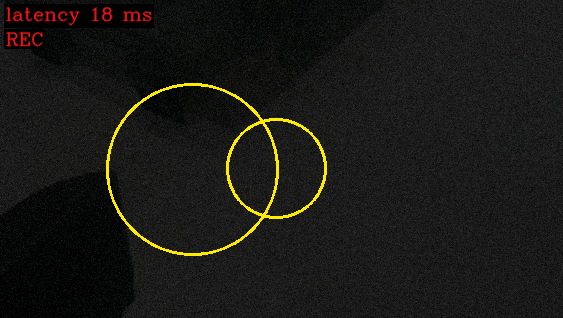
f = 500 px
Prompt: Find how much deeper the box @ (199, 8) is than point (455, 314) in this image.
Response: 11 cm.

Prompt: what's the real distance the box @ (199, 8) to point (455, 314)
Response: 19 cm.

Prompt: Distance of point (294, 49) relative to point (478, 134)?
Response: 10 cm.

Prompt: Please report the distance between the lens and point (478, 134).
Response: 20 cm.

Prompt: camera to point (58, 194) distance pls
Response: 8 cm.

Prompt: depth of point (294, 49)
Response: 24 cm.

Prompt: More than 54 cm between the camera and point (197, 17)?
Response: No.

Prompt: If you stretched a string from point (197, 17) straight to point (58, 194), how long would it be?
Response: 19 cm.

